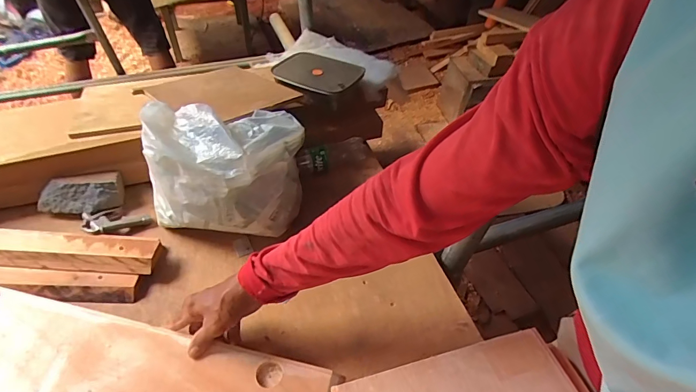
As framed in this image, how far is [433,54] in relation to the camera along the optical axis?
2.36m

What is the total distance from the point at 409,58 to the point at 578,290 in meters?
2.37

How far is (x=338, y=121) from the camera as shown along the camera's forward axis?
2.799 feet

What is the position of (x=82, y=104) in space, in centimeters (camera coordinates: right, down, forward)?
(-56.4, -19.5, 82.6)

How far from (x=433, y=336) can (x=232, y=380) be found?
0.30 meters

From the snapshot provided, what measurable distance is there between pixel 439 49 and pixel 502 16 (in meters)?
0.38

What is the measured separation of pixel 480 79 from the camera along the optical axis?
1865mm

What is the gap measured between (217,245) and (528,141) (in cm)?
57.3

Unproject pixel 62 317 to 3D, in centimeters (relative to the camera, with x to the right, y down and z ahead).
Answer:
(-41.4, 17.7, 56.5)

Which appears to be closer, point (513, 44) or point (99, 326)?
point (99, 326)

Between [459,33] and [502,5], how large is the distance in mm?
303

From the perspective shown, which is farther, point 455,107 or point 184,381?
point 455,107

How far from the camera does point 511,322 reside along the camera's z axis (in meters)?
1.43

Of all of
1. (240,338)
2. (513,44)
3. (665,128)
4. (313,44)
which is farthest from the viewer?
(513,44)

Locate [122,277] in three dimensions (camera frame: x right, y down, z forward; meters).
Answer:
(-0.368, 0.133, 0.635)

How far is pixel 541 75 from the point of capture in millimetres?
260

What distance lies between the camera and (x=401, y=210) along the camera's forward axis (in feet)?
1.34

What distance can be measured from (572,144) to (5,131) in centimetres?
99.0

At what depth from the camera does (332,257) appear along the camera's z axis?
461mm

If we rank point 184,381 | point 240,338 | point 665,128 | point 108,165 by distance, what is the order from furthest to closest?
point 108,165 → point 240,338 → point 184,381 → point 665,128

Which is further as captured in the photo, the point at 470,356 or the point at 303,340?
the point at 303,340

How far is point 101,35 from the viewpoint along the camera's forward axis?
1138 mm

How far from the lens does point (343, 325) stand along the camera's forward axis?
0.61m
